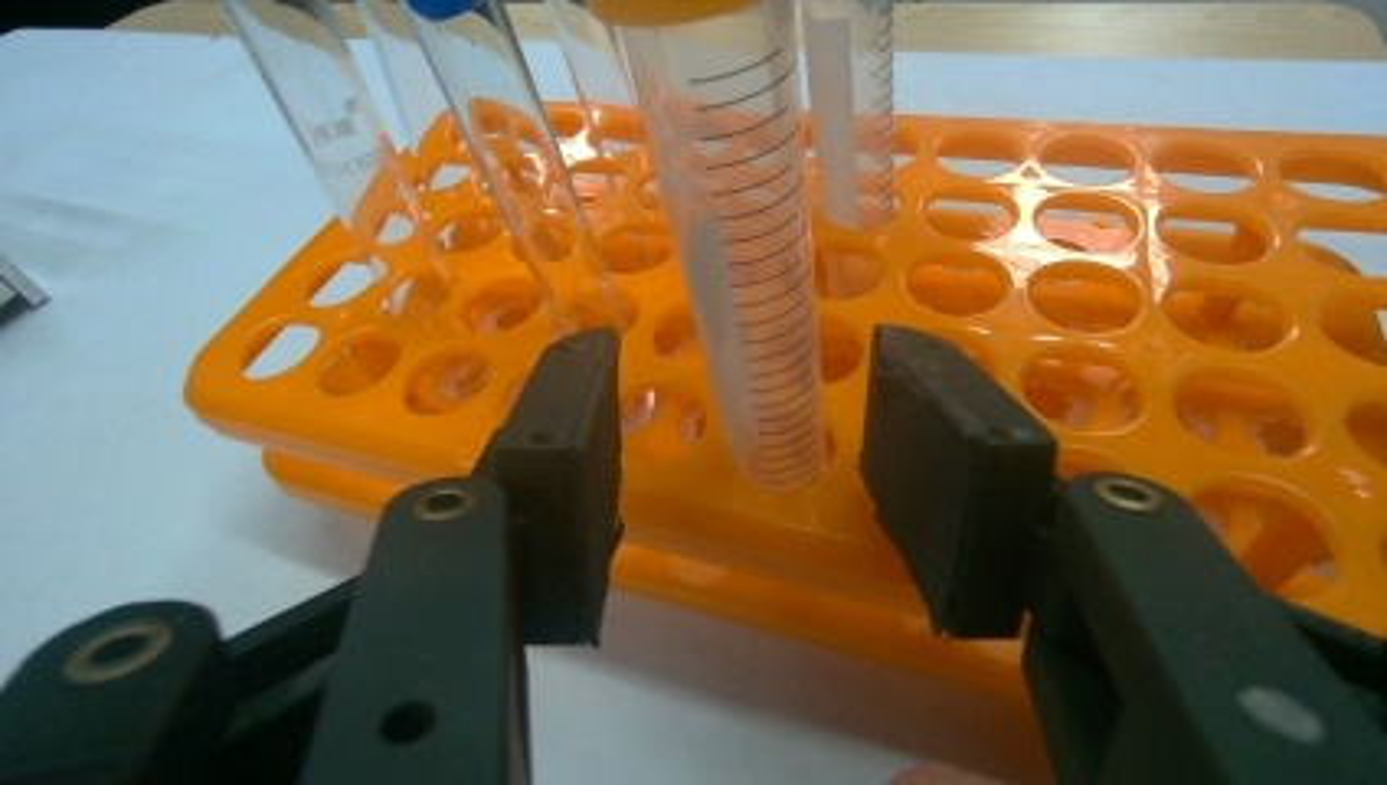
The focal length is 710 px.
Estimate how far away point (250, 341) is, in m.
0.16
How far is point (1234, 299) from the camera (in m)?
0.13
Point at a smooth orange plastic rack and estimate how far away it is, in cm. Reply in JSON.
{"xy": [1143, 263], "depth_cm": 13.4}
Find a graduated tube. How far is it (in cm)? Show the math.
Position in the image: (354, 125)
Edge pixels: (311, 165), (380, 128)
Size in pixels = √((380 - 311)² + (165 - 128)²) = 78 px
Real size ≈ 1.4 cm
Distance from the camera = focal length × real size / size in pixels = 710 × 1.4 / 78 = 12.7 cm
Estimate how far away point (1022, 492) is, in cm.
7.3
